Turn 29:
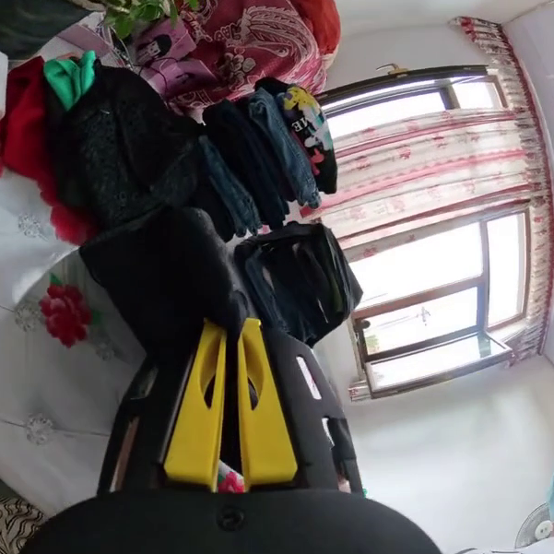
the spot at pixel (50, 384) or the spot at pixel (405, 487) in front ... the spot at pixel (50, 384)
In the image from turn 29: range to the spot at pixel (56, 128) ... 28.1 cm
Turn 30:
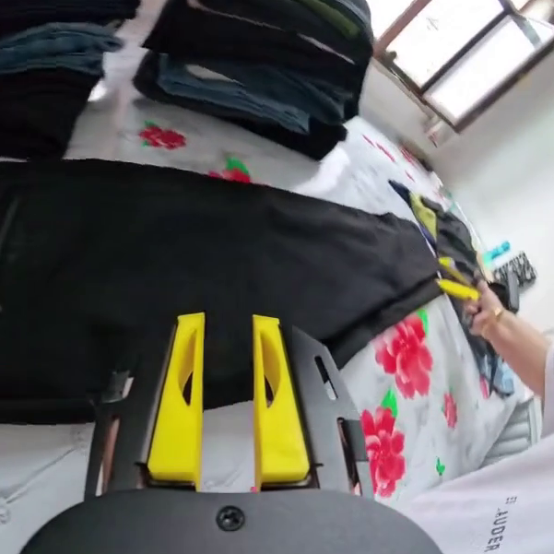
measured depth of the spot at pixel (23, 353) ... 14.9 cm
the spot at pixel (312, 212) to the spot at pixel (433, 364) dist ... 44.3 cm
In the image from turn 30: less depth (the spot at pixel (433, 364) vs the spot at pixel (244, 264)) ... the spot at pixel (244, 264)
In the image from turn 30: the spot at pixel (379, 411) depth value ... 36.8 cm
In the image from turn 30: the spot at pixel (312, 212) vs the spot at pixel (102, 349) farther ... the spot at pixel (312, 212)
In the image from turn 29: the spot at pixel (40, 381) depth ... 20.7 cm
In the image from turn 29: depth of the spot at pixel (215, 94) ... 85.7 cm
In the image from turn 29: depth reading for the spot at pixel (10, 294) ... 20.5 cm
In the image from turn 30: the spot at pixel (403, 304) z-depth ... 55.5 cm
